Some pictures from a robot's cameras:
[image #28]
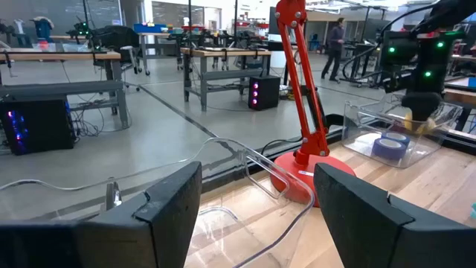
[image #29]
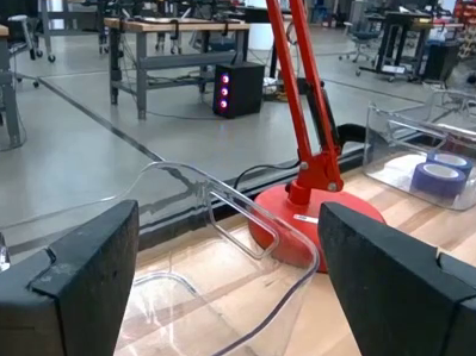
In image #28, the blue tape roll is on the right.
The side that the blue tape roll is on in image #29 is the right.
